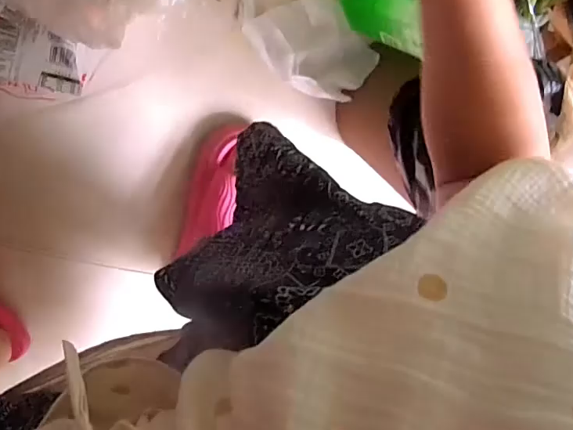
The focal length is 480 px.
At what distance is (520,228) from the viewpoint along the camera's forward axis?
0.225 metres

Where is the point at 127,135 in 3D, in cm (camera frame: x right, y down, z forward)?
(-17.9, -9.0, 52.0)

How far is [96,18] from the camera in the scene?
0.289 metres

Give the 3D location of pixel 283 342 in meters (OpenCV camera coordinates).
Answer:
(0.000, 0.055, 0.202)

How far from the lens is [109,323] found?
58.5 cm

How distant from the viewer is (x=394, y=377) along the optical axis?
0.181 meters

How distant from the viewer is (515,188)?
0.243 metres

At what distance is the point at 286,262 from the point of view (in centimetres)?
26.8

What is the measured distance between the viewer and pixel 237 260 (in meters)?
0.283

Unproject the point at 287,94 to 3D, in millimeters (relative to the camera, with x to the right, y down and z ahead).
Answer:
(4, -150, 590)

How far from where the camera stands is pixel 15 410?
31.4 centimetres

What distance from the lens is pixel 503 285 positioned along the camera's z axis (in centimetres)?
20.1
